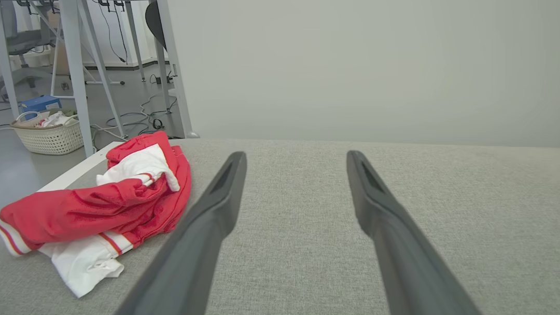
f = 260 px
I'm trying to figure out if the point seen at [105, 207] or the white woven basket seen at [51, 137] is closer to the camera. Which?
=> It's the point seen at [105, 207].
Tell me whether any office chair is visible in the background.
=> Yes, part of an office chair is visible in the background.
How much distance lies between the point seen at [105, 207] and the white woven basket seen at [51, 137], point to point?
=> approx 1.249 m
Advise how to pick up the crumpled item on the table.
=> Pinch a raised fold and lift gently.
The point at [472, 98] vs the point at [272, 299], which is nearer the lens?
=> The point at [272, 299] is closer to the camera.
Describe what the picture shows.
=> Two gripper fingers extend over a grey fabric-like surface with a crumpled red and white cloth on the left, and a basket, table legs and cables are in the background.
